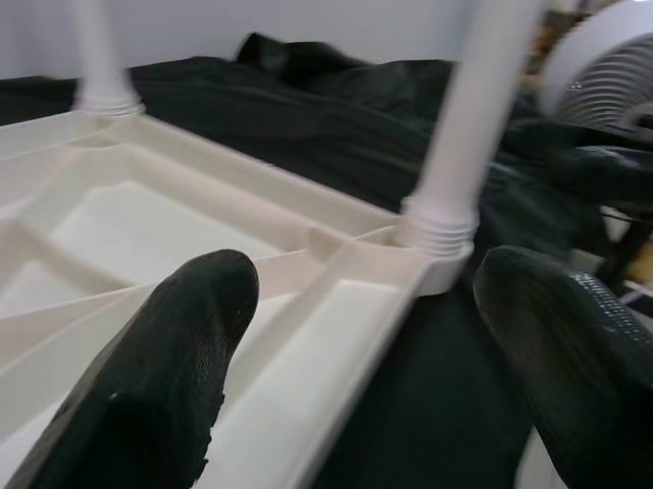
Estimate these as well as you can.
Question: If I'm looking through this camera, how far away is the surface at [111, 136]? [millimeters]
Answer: Approx. 361 millimeters

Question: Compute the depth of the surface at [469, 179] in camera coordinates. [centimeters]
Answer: Approx. 27.0 centimeters

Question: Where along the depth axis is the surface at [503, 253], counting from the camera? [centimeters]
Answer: Approx. 9.3 centimeters

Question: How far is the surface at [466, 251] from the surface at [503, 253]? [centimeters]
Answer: Approx. 19.6 centimeters

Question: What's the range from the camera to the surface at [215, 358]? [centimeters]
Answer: Approx. 7.9 centimeters

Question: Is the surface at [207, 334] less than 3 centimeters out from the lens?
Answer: No

